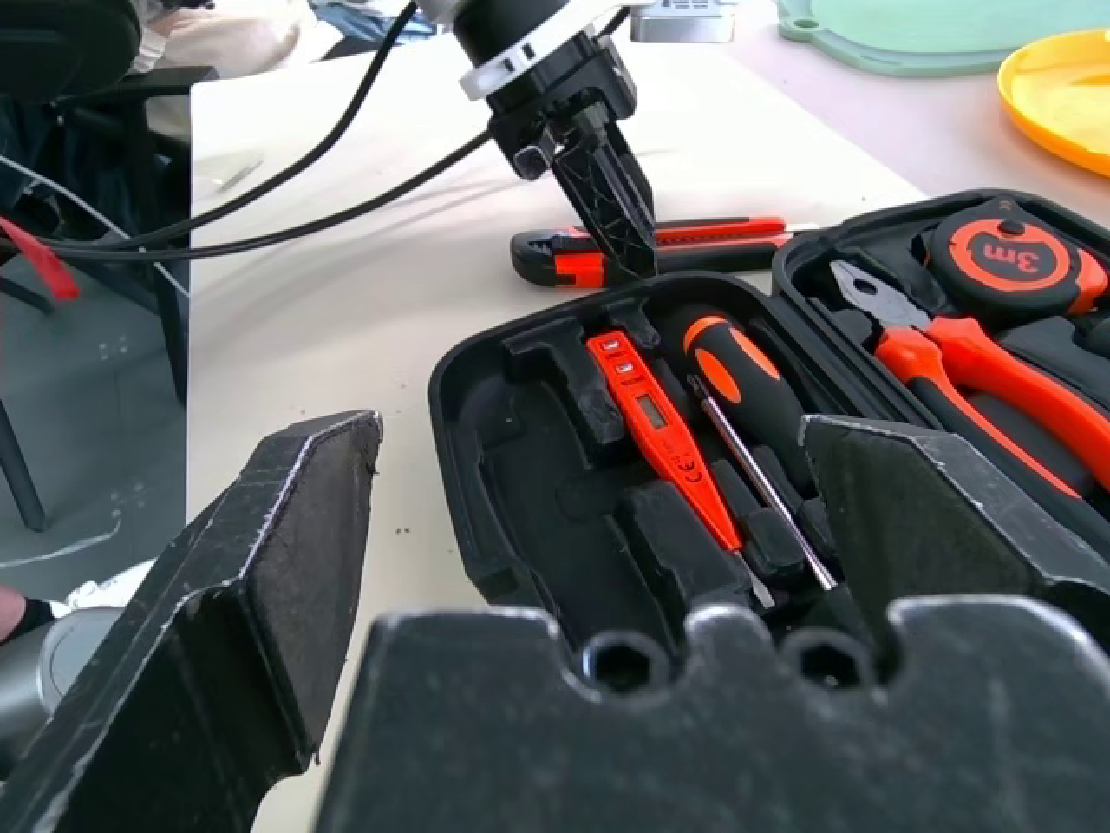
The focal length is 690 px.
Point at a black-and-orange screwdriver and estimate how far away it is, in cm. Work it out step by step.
Position in the image: (652, 420)
Edges: (667, 481), (703, 459)
Size in pixels = sqrt((703 - 667)^2 + (481 - 459)^2) = 42 px
Actual size ≈ 1.5 cm
Distance = focal length * actual size / size in pixels = 690 * 1.5 / 42 = 24.6 cm
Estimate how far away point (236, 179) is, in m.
0.433
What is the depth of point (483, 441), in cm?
25.6
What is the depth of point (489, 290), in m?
0.338
